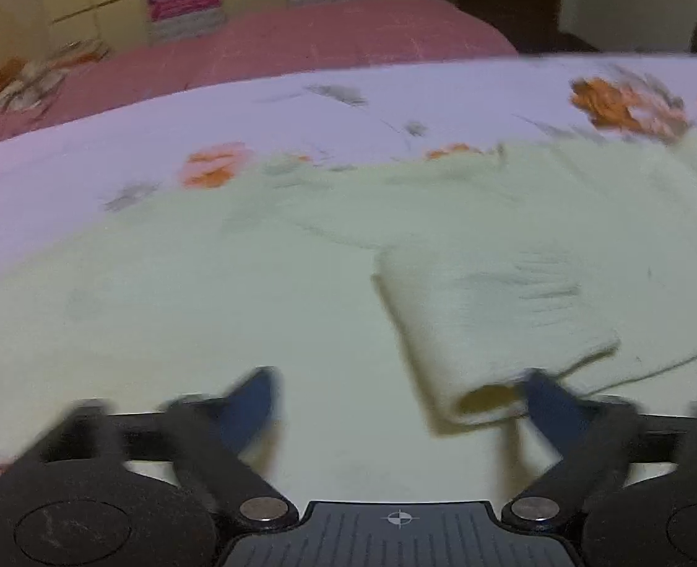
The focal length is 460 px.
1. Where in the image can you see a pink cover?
307,33
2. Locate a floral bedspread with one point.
90,170
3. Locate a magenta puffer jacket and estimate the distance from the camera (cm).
no magenta puffer jacket in this image
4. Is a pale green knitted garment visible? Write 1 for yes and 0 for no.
1
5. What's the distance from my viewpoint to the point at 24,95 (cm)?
130.6 cm
